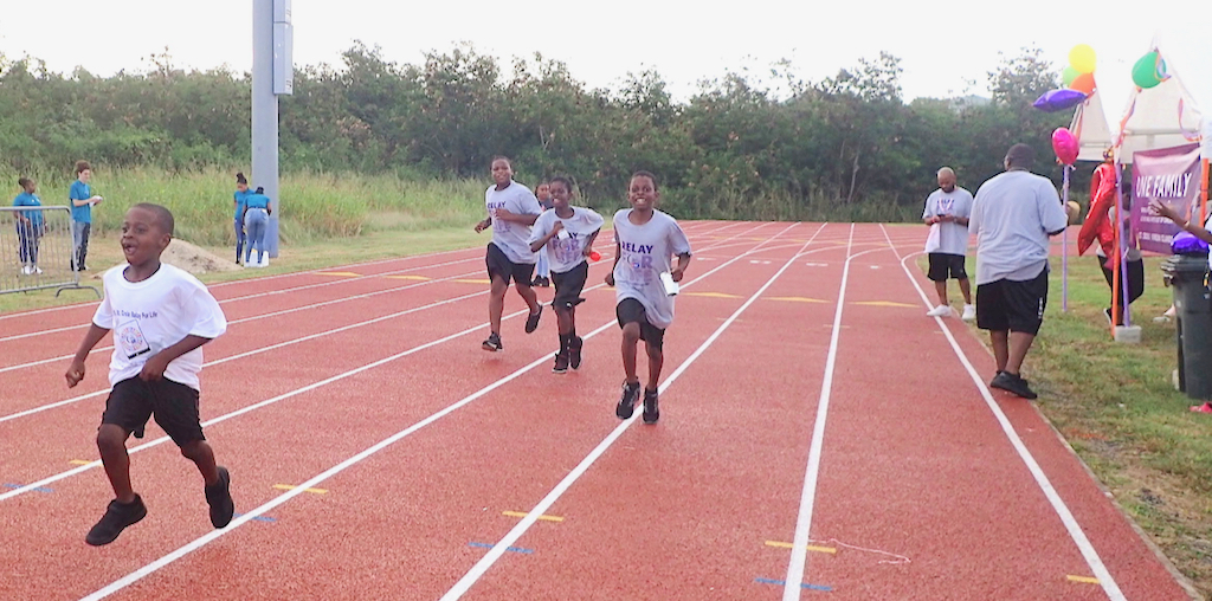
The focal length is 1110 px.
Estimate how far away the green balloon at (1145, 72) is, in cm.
960.9
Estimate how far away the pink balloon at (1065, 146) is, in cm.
1092.2
